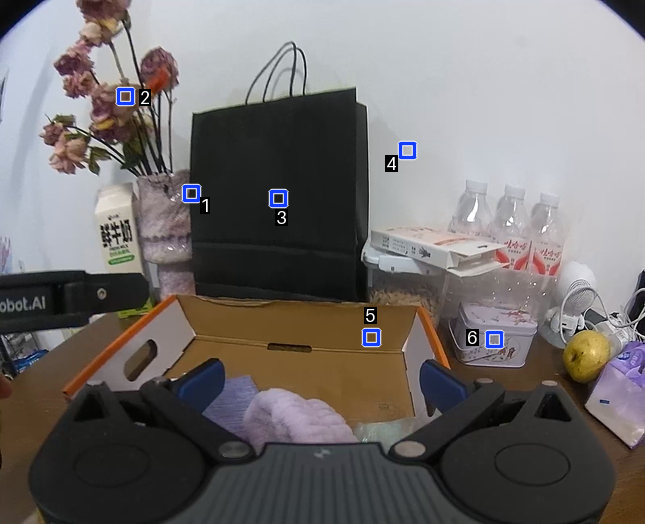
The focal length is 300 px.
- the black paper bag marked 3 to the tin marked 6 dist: 32.2 cm
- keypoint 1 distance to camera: 39.3 cm
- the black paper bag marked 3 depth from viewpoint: 36.2 cm
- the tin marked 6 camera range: 32.3 cm
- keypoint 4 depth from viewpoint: 39.5 cm
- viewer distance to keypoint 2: 27.4 cm
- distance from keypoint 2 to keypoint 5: 46.7 cm
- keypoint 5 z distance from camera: 36.8 cm
